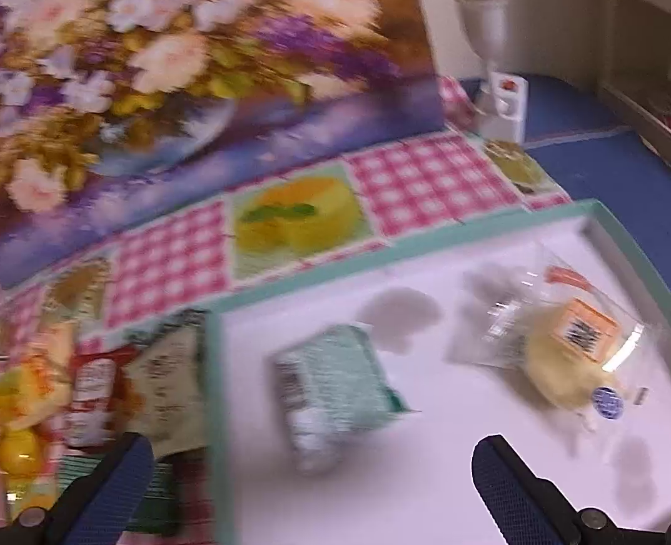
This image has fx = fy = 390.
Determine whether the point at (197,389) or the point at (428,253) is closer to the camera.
point at (197,389)
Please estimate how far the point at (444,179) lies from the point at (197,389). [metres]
0.261
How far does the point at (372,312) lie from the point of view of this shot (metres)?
0.248
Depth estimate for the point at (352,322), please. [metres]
0.246
